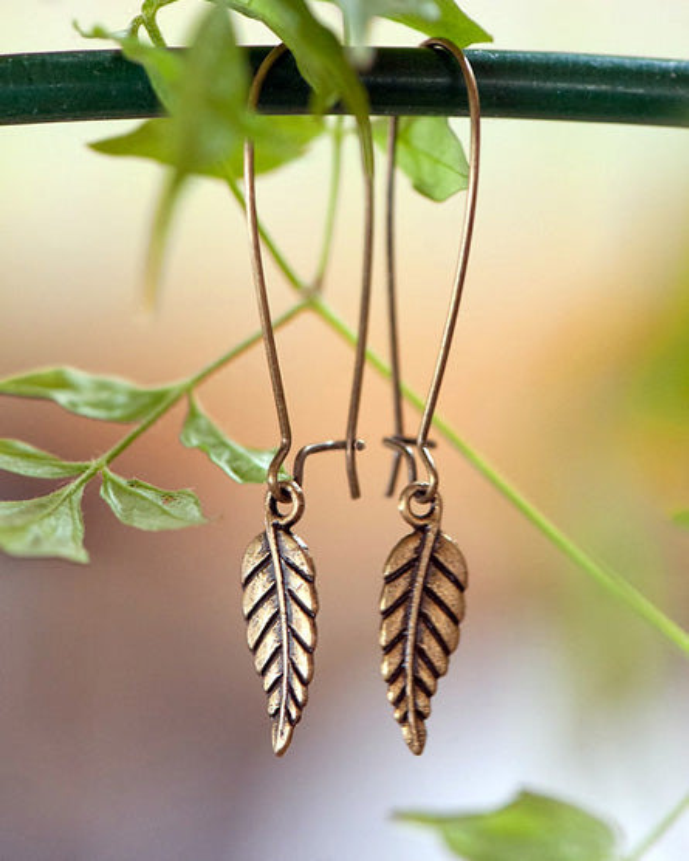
Depth to the leaf-shaped pendant located at (421, 621), please. Use m. Just the number. Answer: 0.134
Depth to the green leaf located at (267, 150), please. Use m. Just the number. Answer: 0.138
Depth to the curved wire hook located at (459, 265), please. Use m. Just the number. Answer: 0.134
Depth to the earring located at (429, 547), please. Use m. Just the number. Answer: 0.136
Depth to the pair of dangle earring located at (415, 553), please. Use m. Just the number. Answer: 0.136
Depth to the spot at pixel (281, 657), please. Use m. Just the number. Answer: 0.134
When you look at this photo, can you tell me which of the two, the spot at pixel (231, 120) or the spot at pixel (643, 76), is positioned farther away from the camera that took it? Answer: spot at pixel (643, 76)
